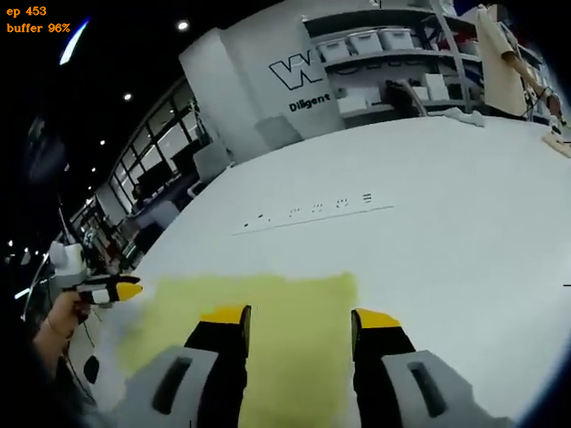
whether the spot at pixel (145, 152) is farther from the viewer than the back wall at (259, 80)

yep

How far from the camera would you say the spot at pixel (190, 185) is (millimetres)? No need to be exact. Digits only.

1906

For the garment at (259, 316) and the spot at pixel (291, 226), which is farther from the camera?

spot at pixel (291, 226)

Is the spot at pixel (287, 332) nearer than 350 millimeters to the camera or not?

yep

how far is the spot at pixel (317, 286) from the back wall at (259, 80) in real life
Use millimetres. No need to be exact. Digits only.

2591

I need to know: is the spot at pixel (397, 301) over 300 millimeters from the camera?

nope

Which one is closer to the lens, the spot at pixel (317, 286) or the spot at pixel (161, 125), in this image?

spot at pixel (317, 286)

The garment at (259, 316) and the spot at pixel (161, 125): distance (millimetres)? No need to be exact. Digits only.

4297

